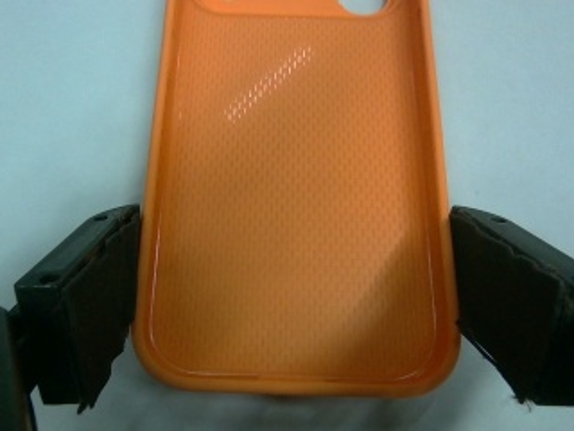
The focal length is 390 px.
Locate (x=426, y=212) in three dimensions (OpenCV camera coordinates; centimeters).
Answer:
(3.3, -0.1, 9.6)

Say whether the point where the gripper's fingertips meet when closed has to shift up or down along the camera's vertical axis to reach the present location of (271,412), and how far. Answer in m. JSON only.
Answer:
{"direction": "down", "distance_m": 0.038}

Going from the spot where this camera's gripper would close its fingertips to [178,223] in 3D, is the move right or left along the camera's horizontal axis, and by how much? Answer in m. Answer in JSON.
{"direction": "left", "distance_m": 0.027}

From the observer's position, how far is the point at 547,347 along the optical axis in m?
0.06

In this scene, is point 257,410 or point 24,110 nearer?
point 257,410

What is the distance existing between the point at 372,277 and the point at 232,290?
0.03 meters

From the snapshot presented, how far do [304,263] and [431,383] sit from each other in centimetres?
3.8

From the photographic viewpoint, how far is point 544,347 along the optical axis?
6.5 centimetres

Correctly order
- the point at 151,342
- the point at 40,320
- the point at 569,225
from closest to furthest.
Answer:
the point at 40,320
the point at 151,342
the point at 569,225

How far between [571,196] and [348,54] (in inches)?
2.94

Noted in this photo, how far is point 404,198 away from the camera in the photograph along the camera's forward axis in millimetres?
97

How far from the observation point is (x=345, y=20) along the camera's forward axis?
0.376ft

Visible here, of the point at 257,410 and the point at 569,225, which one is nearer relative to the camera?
the point at 257,410

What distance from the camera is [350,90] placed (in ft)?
0.35

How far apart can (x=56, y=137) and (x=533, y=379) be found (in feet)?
0.43

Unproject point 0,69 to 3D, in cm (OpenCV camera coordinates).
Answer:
(-9.2, -4.7, 11.8)

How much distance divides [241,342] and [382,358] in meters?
0.03

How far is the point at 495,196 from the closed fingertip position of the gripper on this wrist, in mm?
60

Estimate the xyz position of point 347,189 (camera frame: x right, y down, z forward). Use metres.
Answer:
(0.015, -0.006, 0.098)

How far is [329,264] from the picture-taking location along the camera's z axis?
93mm

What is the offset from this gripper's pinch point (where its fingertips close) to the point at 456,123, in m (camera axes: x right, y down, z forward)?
(0.050, -0.035, 0.006)

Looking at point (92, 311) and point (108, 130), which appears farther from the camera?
point (108, 130)

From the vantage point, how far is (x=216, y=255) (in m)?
0.09

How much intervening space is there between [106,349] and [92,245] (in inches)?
0.79

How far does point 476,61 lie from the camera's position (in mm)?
126

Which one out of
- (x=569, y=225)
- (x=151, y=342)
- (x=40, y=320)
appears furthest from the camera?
(x=569, y=225)

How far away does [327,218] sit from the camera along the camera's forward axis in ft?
0.32
